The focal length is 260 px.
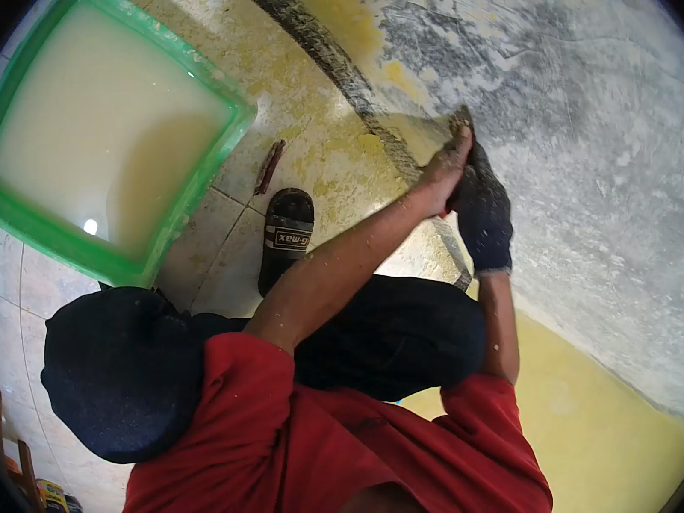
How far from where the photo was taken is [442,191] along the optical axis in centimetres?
30.0

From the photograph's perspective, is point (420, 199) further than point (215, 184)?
No

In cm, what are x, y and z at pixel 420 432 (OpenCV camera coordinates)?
(7.4, 16.8, 20.1)

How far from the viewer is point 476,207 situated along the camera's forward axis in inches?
10.48

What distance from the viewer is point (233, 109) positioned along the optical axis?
0.30 meters

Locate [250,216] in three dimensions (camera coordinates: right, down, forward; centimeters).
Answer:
(-17.6, -7.6, 48.3)

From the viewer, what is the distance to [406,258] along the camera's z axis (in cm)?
92.7

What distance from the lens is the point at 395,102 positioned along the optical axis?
1.303ft

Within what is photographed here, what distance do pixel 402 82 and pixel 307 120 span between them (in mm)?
200

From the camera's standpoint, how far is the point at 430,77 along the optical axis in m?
0.28

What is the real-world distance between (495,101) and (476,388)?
358 mm

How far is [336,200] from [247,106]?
1.147ft

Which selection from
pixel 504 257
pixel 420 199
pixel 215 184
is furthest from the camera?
pixel 215 184

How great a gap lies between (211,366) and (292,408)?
0.08 meters

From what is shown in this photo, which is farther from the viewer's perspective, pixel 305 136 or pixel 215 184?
pixel 305 136

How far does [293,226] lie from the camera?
49.1 centimetres

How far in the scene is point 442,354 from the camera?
0.25 m

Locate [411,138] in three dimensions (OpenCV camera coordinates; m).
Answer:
(0.140, -0.240, 0.482)

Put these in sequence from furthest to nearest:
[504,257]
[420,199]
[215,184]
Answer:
[215,184] > [420,199] > [504,257]

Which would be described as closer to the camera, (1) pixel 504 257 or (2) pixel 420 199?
(1) pixel 504 257

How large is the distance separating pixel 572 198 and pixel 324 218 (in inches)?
19.95

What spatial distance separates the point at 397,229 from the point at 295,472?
0.26 meters

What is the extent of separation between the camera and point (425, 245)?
976 millimetres
